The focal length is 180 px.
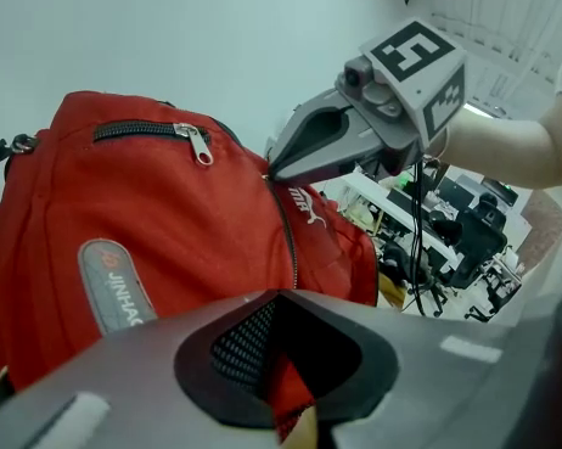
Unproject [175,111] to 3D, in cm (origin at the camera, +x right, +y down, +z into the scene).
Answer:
(-9.7, -10.3, 13.4)

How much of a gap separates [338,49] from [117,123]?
144.1cm

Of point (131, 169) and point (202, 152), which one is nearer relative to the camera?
point (131, 169)

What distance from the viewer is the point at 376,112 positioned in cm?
12.7

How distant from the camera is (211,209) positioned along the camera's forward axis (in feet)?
0.367

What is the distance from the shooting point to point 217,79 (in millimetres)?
627

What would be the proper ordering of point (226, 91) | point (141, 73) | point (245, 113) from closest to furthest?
point (141, 73), point (226, 91), point (245, 113)

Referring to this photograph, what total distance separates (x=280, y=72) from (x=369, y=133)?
0.983 meters

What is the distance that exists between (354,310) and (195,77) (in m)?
0.888

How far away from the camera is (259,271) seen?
0.120m

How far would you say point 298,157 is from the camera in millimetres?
161

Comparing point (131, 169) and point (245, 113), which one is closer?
point (131, 169)

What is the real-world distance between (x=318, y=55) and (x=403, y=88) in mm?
1188

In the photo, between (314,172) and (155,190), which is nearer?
(155,190)

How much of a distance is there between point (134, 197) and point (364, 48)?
8.40 inches

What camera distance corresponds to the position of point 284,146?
17.2cm

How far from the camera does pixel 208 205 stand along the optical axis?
0.367 ft

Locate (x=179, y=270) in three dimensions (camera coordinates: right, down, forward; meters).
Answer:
(-0.050, 0.024, 0.084)

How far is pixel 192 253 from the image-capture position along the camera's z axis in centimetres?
9.2

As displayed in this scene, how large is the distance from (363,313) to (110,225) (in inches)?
5.02

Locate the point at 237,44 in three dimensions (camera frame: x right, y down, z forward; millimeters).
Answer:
(-179, -774, 561)

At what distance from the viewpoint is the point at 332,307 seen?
9.2 cm

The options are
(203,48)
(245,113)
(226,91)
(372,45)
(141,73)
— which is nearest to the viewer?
(372,45)
